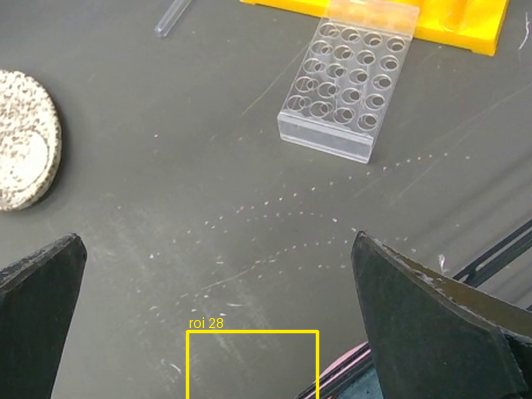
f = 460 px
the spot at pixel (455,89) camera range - 38.9 centimeters
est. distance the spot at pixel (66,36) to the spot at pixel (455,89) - 38.5 centimeters
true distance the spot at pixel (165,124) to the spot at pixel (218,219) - 10.7 centimeters
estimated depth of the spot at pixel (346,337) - 32.9 centimeters
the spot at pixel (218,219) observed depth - 37.1 centimeters
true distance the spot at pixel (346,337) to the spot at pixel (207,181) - 16.5 centimeters
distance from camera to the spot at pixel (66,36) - 46.2 centimeters
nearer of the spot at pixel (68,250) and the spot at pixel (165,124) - the spot at pixel (68,250)
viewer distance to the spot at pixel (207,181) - 38.4 centimeters
